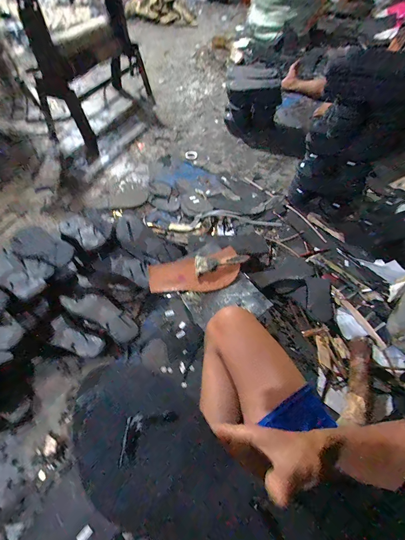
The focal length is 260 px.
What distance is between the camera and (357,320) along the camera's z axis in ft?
2.385

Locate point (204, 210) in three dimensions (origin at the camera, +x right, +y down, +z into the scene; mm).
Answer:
(8, -228, 1006)

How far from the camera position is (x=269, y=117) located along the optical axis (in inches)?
50.29

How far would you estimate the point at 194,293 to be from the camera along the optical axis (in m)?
0.684

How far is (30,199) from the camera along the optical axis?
1051 mm

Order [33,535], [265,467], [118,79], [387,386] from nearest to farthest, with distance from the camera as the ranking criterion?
1. [265,467]
2. [33,535]
3. [387,386]
4. [118,79]

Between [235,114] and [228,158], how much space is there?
28.1cm

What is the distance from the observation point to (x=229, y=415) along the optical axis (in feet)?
1.583

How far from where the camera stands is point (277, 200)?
3.494 feet

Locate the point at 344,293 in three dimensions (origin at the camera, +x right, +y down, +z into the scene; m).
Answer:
(0.410, 0.067, 0.760)

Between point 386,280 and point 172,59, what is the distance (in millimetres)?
1942

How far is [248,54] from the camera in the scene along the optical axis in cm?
217.6

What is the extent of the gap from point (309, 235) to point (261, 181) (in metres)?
0.338

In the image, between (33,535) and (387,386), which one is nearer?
(33,535)

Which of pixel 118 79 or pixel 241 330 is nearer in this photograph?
pixel 241 330

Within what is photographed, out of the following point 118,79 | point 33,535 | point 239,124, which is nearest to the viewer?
point 33,535

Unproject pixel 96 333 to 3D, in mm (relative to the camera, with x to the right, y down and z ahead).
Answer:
(-282, 168, 701)

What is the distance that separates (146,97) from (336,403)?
182.0 cm

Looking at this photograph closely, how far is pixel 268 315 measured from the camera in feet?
2.426

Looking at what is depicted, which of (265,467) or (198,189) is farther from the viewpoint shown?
(198,189)

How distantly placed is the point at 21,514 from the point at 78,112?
4.644 ft

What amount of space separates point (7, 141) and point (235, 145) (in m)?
1.101

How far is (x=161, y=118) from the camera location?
1.472 m
